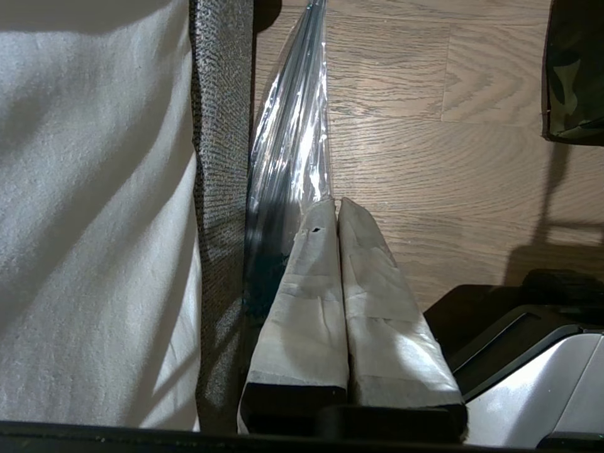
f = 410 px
Looking through the camera, point 600,232 is about 23.4 inches away.
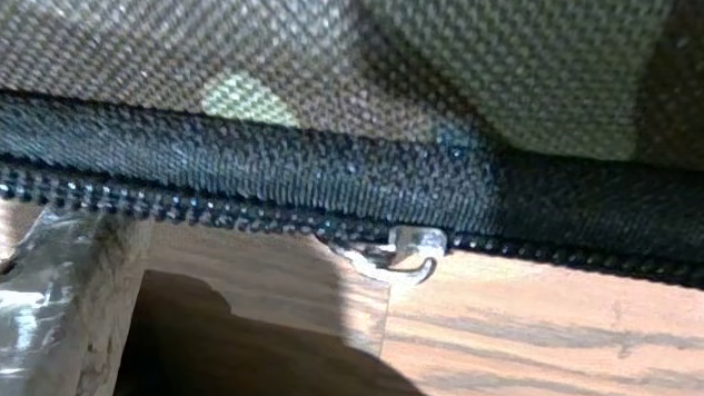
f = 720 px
Looking through the camera, point 330,267 is about 12.8 inches away.
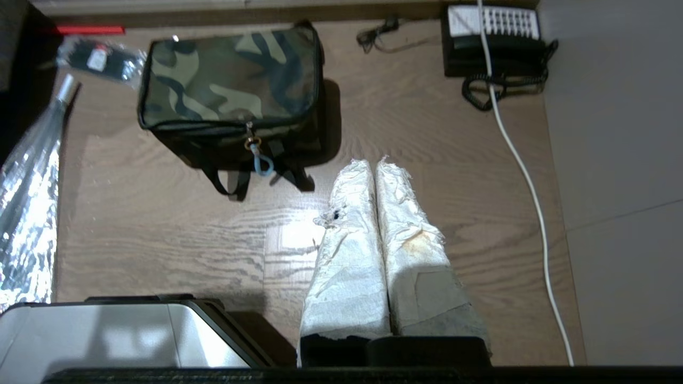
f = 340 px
Looking through the camera, the black telephone at pixel 493,45 is about 27.8 inches away.
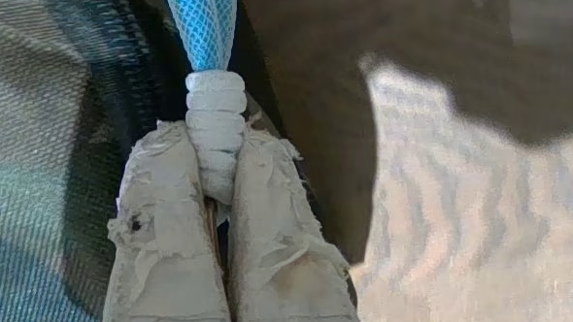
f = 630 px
Looking through the camera, point 386,310 is about 14.0 inches away.
